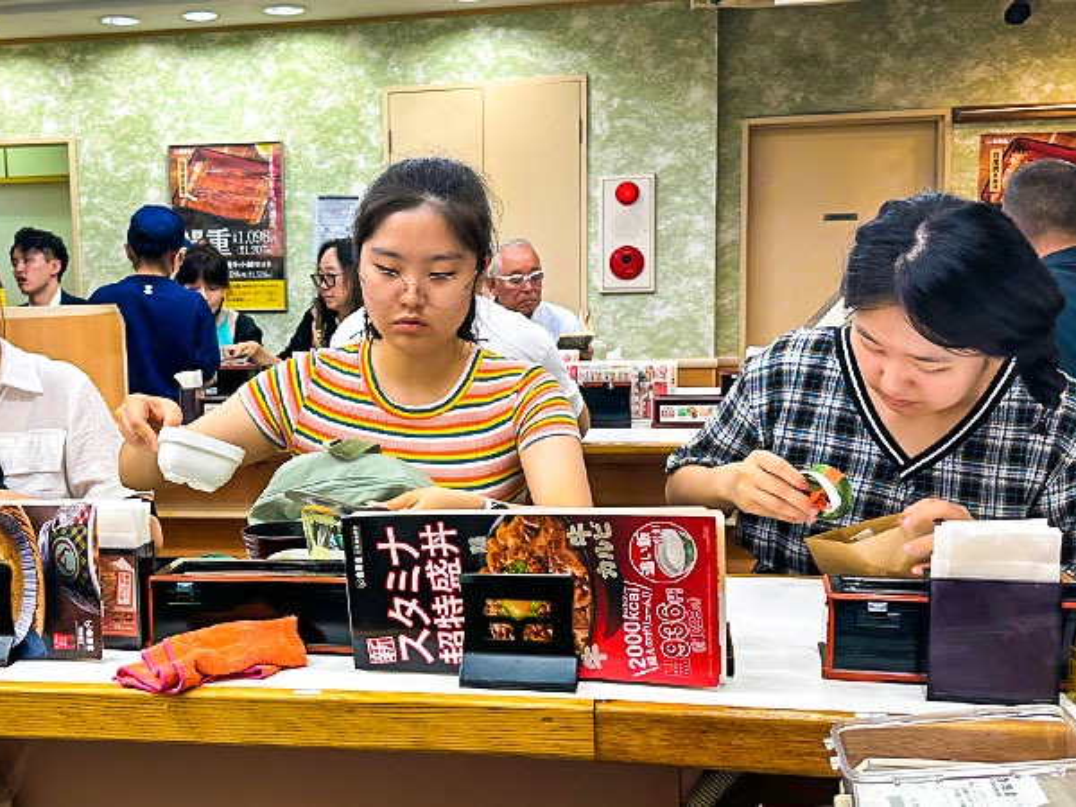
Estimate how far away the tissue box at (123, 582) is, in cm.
140.1
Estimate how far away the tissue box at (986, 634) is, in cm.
122.6
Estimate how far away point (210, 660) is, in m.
1.346
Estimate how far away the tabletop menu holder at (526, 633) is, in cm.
128.8
